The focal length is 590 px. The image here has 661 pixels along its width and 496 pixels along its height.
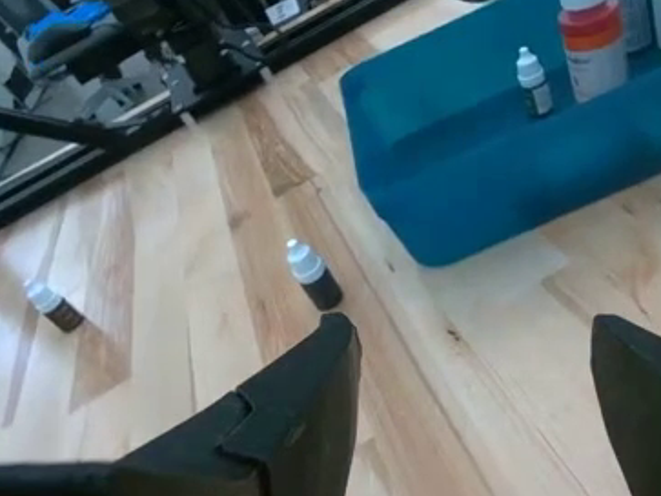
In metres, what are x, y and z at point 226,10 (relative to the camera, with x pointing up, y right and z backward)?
(0.282, -0.120, -0.717)

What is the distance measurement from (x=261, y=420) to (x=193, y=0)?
0.698m

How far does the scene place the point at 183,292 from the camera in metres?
0.460

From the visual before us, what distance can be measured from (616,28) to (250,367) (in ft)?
0.969

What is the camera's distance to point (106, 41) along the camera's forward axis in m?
1.127

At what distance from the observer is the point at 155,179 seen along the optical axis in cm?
65.9

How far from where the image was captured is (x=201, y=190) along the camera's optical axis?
23.02 inches

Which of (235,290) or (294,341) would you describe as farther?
(235,290)

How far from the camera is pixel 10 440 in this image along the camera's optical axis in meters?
0.422

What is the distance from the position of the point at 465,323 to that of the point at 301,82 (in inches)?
17.83

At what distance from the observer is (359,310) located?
13.86 inches

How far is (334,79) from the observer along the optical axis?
25.41 inches

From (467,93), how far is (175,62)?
0.454 meters

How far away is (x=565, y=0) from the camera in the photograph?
32.0 cm

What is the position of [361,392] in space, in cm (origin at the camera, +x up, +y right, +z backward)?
(-7.4, 1.7, -30.5)

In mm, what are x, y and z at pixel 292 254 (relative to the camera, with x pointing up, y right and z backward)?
(-4, -21, -349)

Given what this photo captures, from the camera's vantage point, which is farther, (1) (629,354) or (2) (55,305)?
(2) (55,305)

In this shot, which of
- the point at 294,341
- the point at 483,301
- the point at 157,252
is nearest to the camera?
the point at 483,301

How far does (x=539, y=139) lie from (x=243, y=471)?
26.7cm

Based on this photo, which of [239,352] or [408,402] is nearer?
[408,402]

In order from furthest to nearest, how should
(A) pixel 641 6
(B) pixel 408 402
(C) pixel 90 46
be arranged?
(C) pixel 90 46 > (A) pixel 641 6 > (B) pixel 408 402

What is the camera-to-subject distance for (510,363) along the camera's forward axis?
273mm

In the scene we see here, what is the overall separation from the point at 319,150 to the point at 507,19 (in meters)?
0.198
